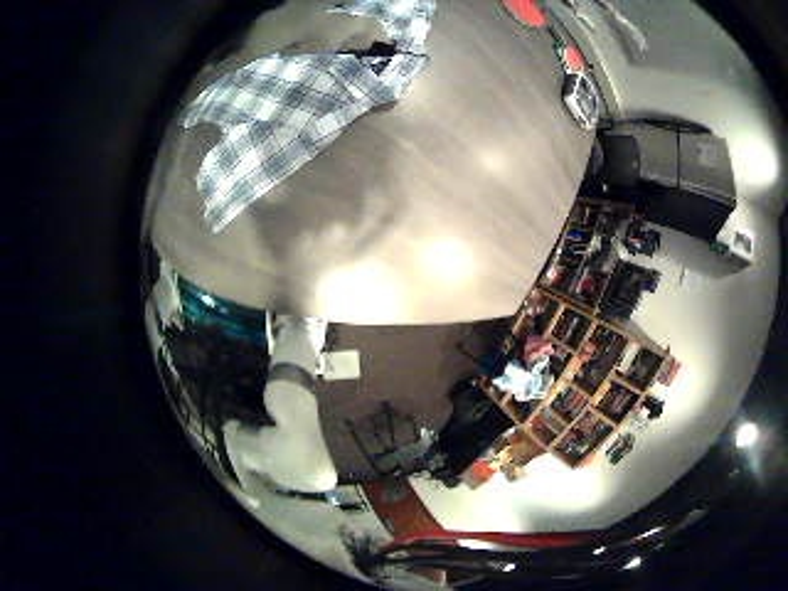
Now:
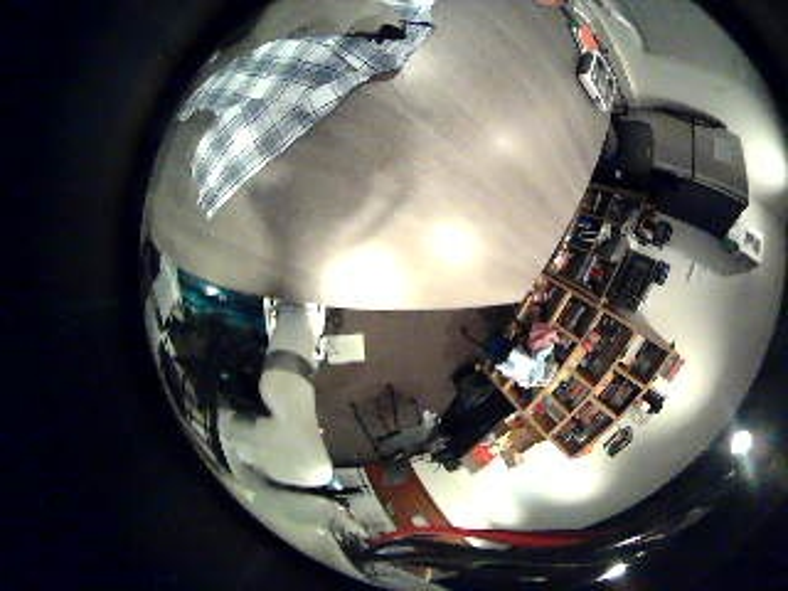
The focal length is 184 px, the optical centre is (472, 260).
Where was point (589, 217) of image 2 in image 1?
[579, 230]
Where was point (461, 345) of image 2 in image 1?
[457, 362]
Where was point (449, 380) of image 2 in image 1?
[445, 397]
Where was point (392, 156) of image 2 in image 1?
[390, 180]
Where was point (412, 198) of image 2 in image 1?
[408, 219]
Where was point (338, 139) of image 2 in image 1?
[340, 164]
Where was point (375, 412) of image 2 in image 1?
[371, 430]
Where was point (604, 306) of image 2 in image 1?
[597, 316]
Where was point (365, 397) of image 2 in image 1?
[361, 415]
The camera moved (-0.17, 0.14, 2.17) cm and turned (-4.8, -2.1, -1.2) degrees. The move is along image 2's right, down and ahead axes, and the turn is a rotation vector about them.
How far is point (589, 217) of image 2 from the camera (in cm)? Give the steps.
Match in image 1: (579, 230)
Lens distortion: too large to triangulate
Estimated depth ≈ 183.7 cm
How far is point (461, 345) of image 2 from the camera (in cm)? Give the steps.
Match in image 1: (457, 362)
Lens distortion: too large to triangulate
Estimated depth ≈ 177.2 cm
